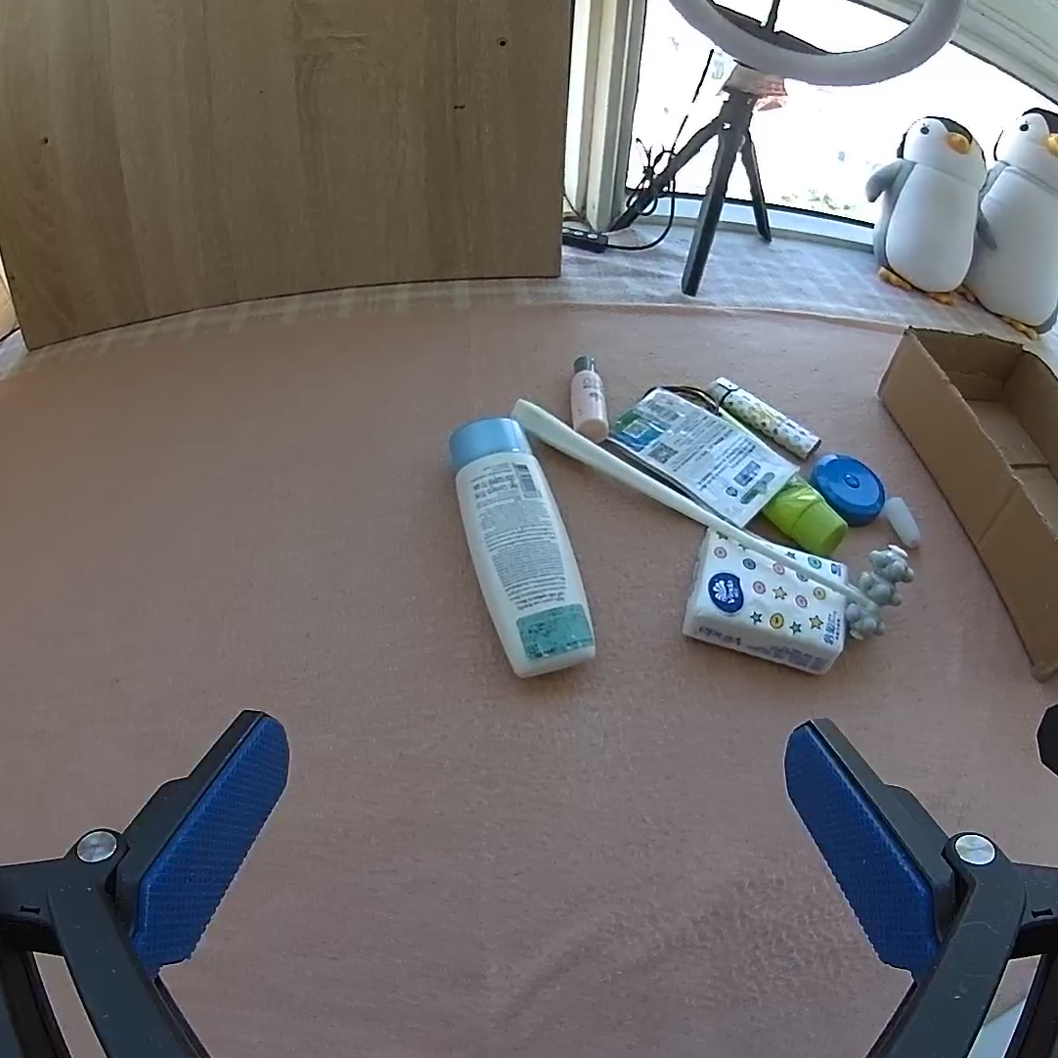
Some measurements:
Question: What does the white lotion bottle at (515, 532) measure across? No need to be exact.
Answer: About 0.05 metres.

Question: the depth at the small pink bottle at (592, 421)? No need to be exact.
Answer: About 0.37 metres.

Question: depth of the white lotion bottle at (515, 532)
No need to be exact.
Answer: About 0.30 metres.

